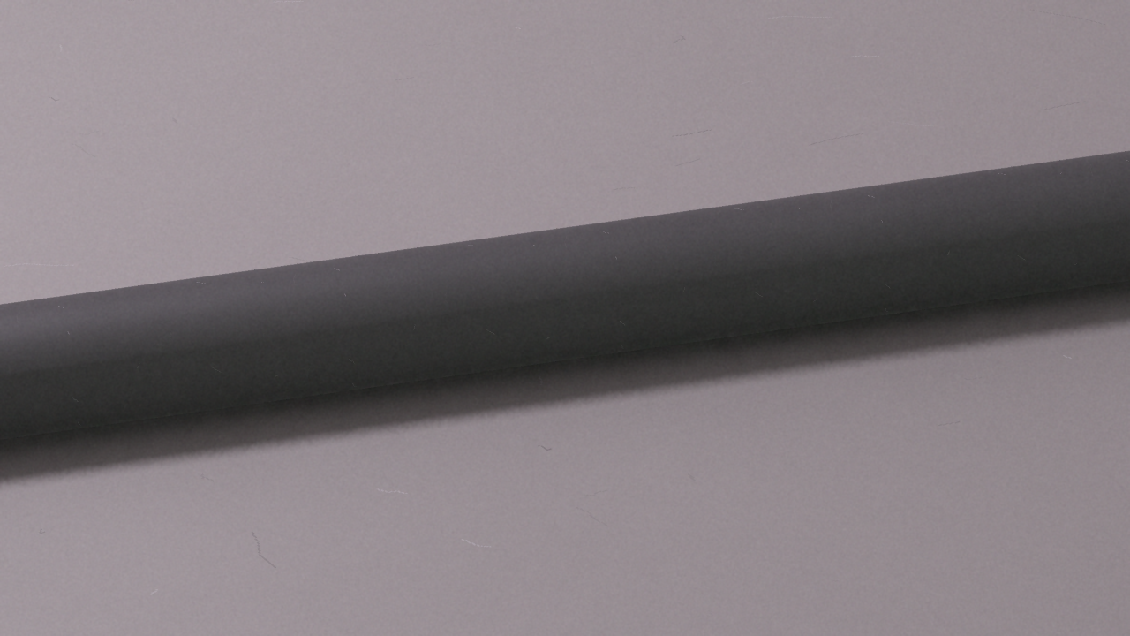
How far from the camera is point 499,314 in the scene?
88.0 cm

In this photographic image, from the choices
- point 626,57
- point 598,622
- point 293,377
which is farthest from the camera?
point 626,57

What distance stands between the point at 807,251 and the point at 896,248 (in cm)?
1.7

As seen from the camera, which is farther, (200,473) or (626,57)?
(626,57)

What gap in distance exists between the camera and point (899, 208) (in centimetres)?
89.6

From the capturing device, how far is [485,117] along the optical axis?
993 mm

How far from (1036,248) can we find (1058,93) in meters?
0.101

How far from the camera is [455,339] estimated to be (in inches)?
34.64

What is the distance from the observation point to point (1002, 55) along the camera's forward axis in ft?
3.314

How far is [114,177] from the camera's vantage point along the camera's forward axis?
0.974m

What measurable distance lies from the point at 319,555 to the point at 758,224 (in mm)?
111

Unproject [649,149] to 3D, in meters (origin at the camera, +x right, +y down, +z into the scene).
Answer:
(0.017, -0.034, 0.977)

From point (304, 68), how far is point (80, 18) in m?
0.058

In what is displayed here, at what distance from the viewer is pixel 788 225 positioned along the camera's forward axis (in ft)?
2.927

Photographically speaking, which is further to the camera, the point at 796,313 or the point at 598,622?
the point at 796,313

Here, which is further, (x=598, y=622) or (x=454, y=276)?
(x=454, y=276)

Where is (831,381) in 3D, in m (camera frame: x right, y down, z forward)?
(0.049, 0.012, 0.889)

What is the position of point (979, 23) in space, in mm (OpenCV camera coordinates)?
(89, -63, 1025)

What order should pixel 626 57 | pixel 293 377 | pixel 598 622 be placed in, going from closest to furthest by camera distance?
pixel 598 622
pixel 293 377
pixel 626 57

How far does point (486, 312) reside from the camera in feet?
2.886

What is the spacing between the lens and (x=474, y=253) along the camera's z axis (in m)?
0.884

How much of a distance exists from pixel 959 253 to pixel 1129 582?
96 millimetres

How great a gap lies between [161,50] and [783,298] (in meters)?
0.194
